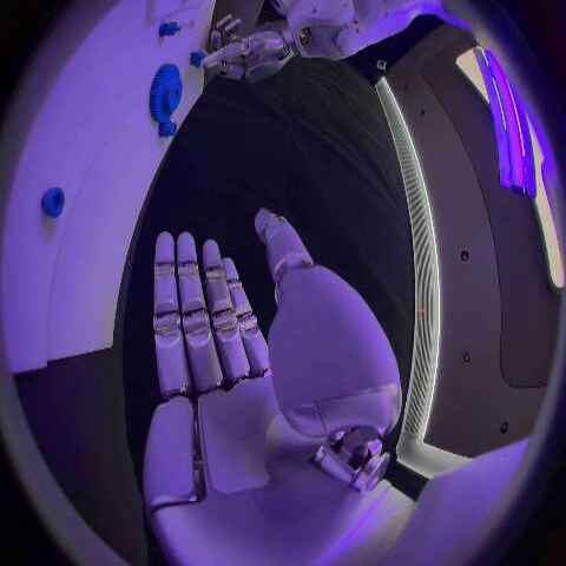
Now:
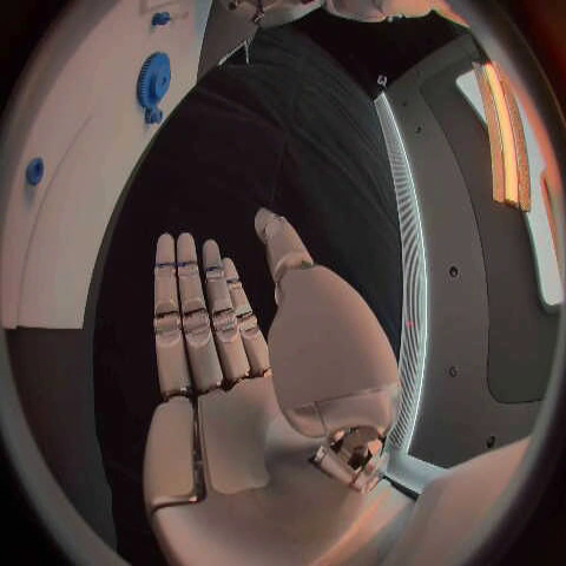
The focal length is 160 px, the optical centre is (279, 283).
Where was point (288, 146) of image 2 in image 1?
[294, 142]
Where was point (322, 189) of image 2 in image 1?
[330, 182]
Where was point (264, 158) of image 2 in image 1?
[272, 156]
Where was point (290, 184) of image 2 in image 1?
[299, 180]
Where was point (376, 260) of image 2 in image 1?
[387, 249]
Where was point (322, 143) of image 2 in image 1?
[327, 135]
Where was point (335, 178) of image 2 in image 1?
[342, 170]
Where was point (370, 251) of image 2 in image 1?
[381, 241]
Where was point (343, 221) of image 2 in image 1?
[353, 212]
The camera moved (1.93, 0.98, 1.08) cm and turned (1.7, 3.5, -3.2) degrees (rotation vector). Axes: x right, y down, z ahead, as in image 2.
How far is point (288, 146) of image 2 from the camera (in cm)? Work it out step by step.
Same point in image 1: (294, 142)
Lens distortion: too large to triangulate
Estimated depth ~ 73.5 cm
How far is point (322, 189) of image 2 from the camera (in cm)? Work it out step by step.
Same point in image 1: (330, 182)
Lens distortion: too large to triangulate
Estimated depth ~ 82.9 cm
